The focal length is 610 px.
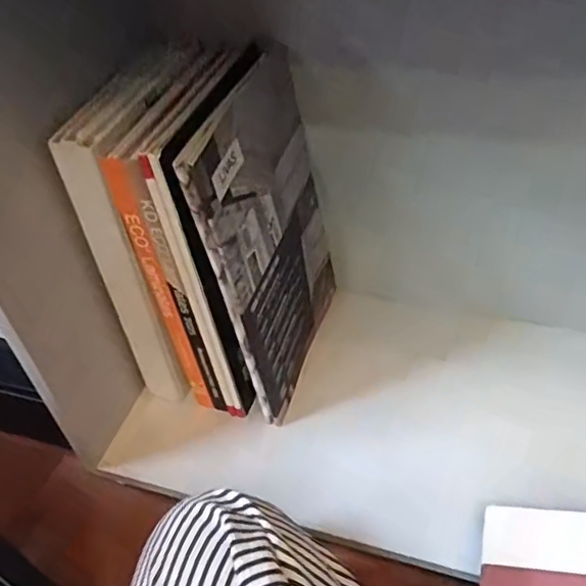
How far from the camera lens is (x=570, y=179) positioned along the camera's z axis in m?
0.754

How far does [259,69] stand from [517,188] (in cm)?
37.8

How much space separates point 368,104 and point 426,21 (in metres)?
0.112

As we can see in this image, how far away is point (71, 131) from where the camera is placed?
0.521 metres

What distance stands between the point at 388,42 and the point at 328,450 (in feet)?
1.581

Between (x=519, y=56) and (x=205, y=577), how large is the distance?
0.658 m

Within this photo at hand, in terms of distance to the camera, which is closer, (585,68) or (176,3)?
(176,3)

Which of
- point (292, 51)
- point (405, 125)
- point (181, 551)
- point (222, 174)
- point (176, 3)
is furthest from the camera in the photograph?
point (405, 125)

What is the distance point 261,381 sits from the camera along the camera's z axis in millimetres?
635

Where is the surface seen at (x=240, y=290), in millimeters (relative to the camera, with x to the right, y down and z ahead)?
(-48, -2, 557)

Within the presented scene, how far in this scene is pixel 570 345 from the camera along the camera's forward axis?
0.742 m

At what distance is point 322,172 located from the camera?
29.61 inches

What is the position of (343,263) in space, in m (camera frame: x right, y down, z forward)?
(0.065, -0.038, 0.786)

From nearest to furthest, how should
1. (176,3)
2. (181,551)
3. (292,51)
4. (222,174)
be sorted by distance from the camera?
(181,551) → (222,174) → (176,3) → (292,51)

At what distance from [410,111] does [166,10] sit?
0.325m

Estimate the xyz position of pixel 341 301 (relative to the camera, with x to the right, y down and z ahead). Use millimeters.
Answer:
(63, 11, 789)

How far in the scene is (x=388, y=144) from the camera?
0.765m

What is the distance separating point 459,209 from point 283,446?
1.233 feet

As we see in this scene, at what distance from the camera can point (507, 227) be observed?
2.573 ft

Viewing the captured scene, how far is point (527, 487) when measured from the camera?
2.300 ft

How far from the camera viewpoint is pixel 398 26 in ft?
2.316

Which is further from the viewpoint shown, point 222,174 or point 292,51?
point 292,51
